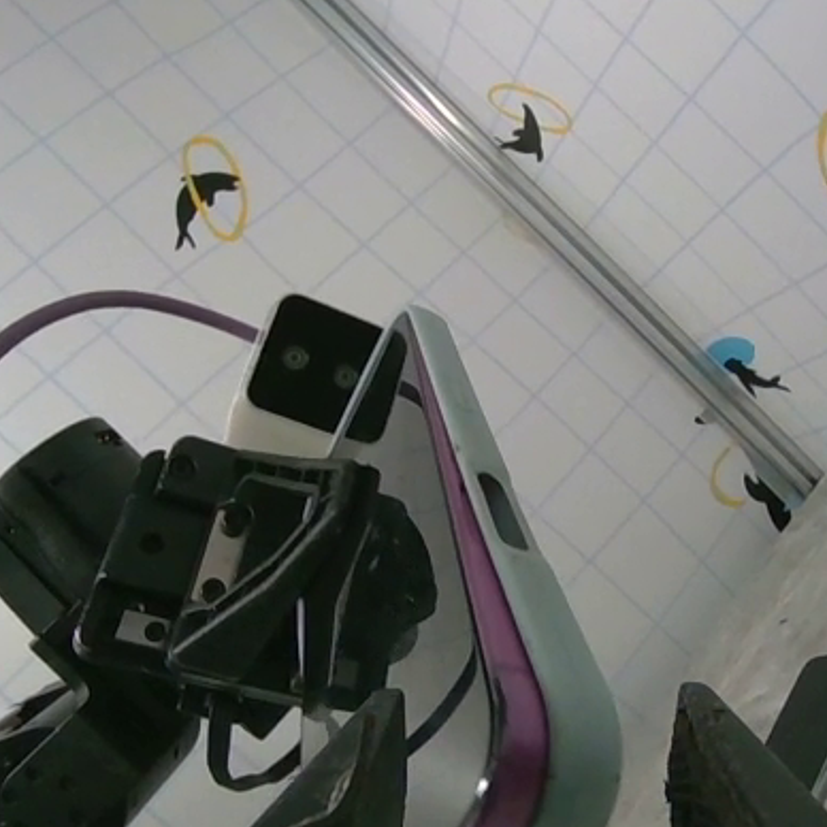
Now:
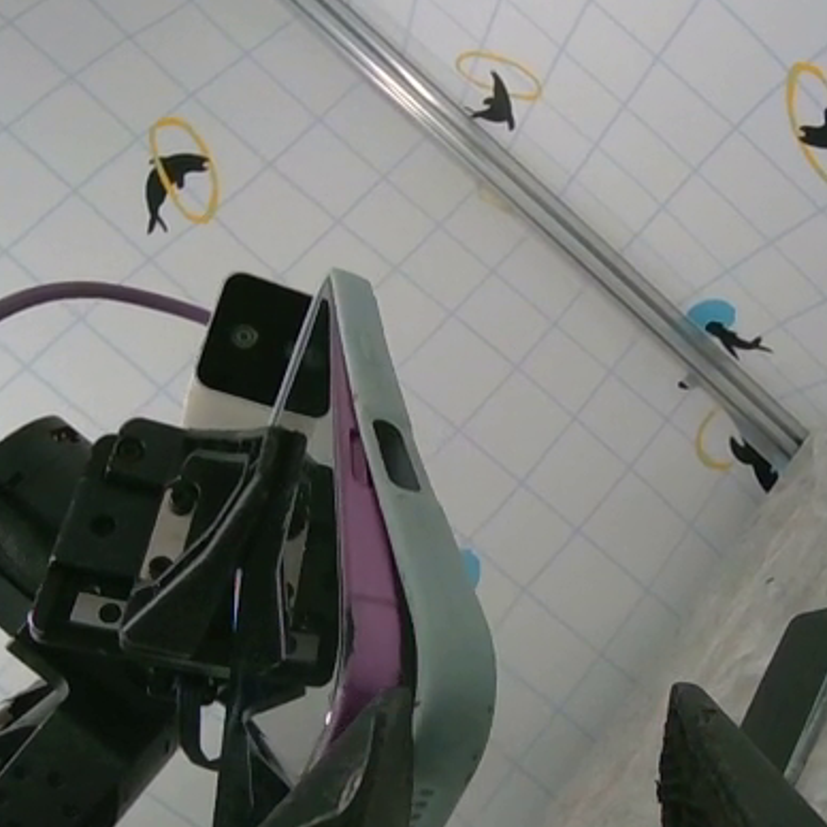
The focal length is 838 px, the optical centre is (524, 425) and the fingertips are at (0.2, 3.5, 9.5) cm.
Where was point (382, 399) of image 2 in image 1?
[480, 450]
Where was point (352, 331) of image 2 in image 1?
[442, 376]
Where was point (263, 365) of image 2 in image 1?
[312, 395]
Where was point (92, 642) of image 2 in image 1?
[136, 660]
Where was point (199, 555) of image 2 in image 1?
[261, 583]
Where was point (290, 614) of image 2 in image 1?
[337, 648]
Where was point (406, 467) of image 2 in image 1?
[510, 523]
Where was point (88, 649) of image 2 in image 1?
[131, 666]
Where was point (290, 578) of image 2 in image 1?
[340, 612]
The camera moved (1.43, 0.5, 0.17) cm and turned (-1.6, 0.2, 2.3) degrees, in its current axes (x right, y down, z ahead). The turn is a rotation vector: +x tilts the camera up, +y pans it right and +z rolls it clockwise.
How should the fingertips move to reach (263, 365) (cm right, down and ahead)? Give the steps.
Same point in image 1: (312, 395)
Lens distortion: small
Without the rotation = (312, 395) rotated by (1.6, -0.2, -2.3) degrees = (307, 380)
Parallax in x = 307 - 263 = 44 px
Pixels from centre = 307 - 524 = -217 px
Depth = (focal length * move right - pixels from centre * move ahead) / parallax = (838 * 1.43 - (-217) * 0.17) / 44 = (1198.34 - (-36.89)) / 44 = 1235.23 / 44 = 28.1 cm
Right of the camera = (x - centre x) * depth / focal length = (263 - 524) * 28.1 / 838 = -8.8 cm
Down from the camera = (y - centre y) * depth / focal length = (365 - 425) * 28.1 / 838 = -2.0 cm
Offset = (right, down, depth) - fingertips = (-8.8, -2.0, 28.1) - (0.2, 3.5, 9.5) = (-9.0, -5.5, 18.6) cm
Between the fingers? no
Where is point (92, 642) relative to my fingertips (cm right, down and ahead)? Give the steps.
Same point in image 1: (136, 660)
Lens distortion: small
Without the rotation = (136, 660) rotated by (1.6, -0.2, -2.3) degrees = (145, 651)
Parallax in x = 145 - 92 = 53 px
Pixels from centre = 145 - 524 = -379 px
Depth = (focal length * move right - pixels from centre * move ahead) / parallax = (838 * 1.43 - (-379) * 0.17) / 53 = (1198.34 - (-64.43)) / 53 = 1262.77 / 53 = 23.8 cm
Right of the camera = (x - centre x) * depth / focal length = (92 - 524) * 23.8 / 838 = -12.3 cm
Down from the camera = (y - centre y) * depth / focal length = (642 - 425) * 23.8 / 838 = 6.2 cm
Offset = (right, down, depth) - fingertips = (-12.3, 6.2, 23.8) - (0.2, 3.5, 9.5) = (-12.5, 2.7, 14.3) cm
Between the fingers? no
